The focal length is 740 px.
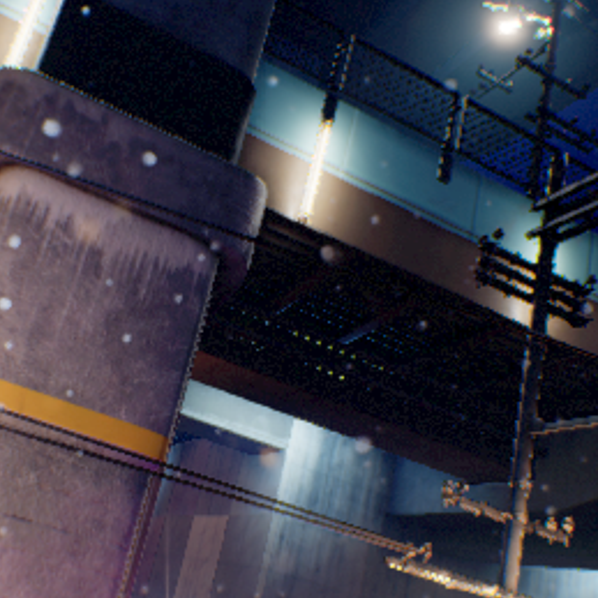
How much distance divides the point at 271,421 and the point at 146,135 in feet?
40.0

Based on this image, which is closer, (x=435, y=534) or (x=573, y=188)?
(x=573, y=188)

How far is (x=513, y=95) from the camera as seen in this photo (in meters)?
29.3

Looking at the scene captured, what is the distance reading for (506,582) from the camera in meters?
8.68

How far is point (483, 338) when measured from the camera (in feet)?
49.2

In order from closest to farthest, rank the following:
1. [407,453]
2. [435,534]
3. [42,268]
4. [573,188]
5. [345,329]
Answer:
[42,268] < [573,188] < [345,329] < [407,453] < [435,534]

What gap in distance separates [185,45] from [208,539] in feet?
54.9

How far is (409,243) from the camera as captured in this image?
529 inches

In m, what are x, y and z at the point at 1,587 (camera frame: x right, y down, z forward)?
(-3.50, 3.39, 7.99)

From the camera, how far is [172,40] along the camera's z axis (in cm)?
1120

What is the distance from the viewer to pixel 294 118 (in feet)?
42.3

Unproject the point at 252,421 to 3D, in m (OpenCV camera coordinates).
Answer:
(-1.42, 3.53, 20.78)

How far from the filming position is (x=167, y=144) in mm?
10584

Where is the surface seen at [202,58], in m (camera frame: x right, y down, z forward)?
(-1.54, -3.57, 11.38)

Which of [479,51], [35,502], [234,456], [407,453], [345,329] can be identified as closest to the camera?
[35,502]

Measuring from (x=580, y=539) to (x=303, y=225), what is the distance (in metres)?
10.9

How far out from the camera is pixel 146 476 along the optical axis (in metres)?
9.32

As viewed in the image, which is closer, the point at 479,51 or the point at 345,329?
the point at 345,329

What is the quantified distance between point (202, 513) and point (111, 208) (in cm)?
1704

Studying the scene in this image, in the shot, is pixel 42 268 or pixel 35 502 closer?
pixel 35 502

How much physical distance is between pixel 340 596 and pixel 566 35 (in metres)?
19.5

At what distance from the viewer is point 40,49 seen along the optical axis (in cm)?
1040

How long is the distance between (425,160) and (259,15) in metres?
3.99
